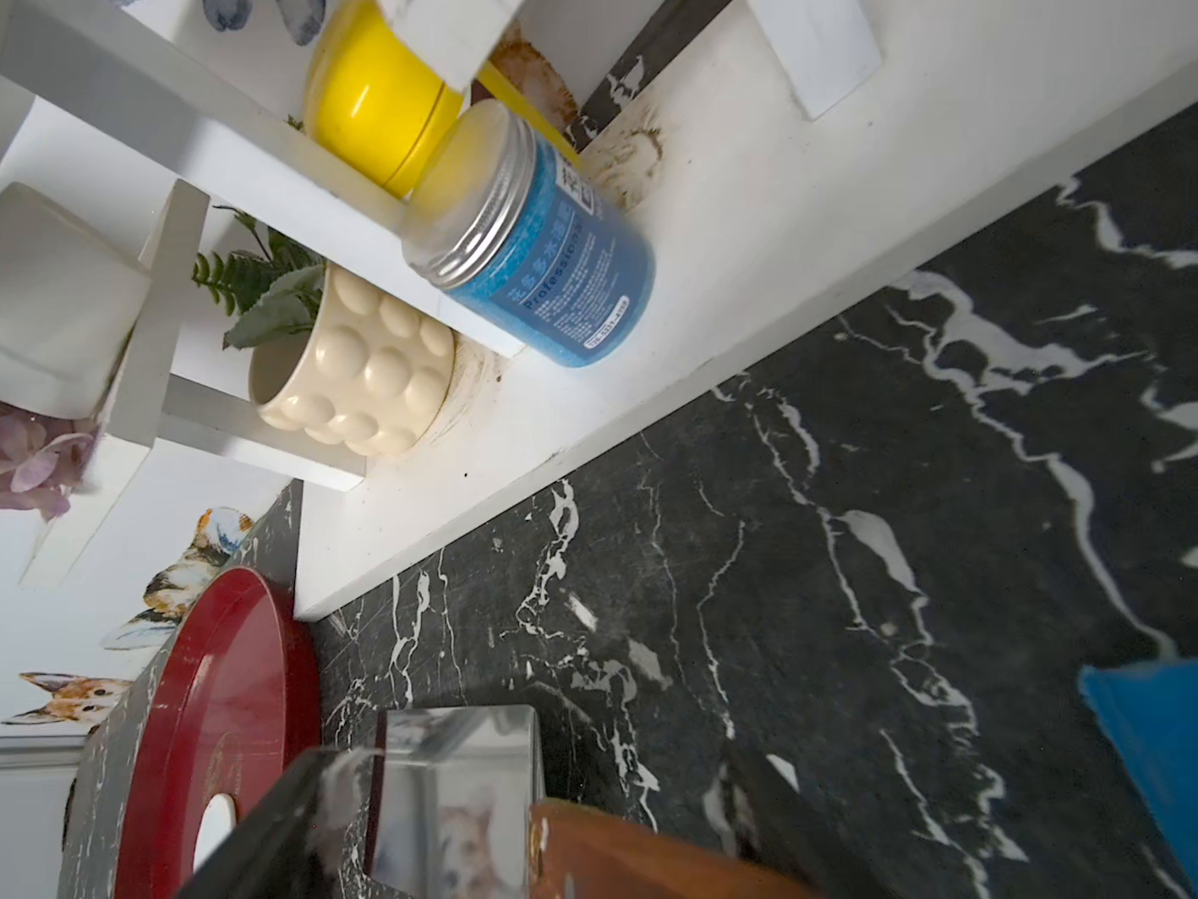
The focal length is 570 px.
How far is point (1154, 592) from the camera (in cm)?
12.7
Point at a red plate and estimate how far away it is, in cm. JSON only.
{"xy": [231, 725], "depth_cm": 46.0}
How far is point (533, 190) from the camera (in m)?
0.192
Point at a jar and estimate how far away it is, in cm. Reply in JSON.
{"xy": [513, 231], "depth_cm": 19.3}
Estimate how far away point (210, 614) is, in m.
0.518
